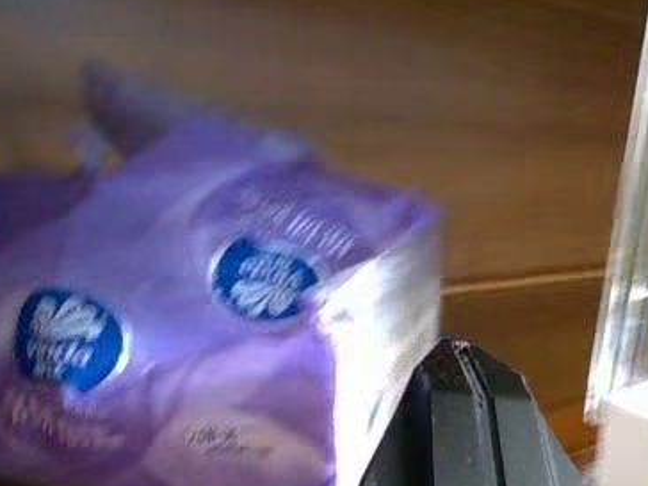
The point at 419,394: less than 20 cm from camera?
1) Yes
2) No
1

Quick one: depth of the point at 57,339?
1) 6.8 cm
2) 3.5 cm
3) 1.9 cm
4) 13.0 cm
4

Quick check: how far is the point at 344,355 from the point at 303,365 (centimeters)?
0.7 cm.

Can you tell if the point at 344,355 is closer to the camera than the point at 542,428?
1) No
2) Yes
1

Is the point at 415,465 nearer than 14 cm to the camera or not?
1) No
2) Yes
2

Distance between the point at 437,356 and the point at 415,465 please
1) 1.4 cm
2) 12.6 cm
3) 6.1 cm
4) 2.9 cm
4

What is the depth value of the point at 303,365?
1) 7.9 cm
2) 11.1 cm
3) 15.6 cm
2

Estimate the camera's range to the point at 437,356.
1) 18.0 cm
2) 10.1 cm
2

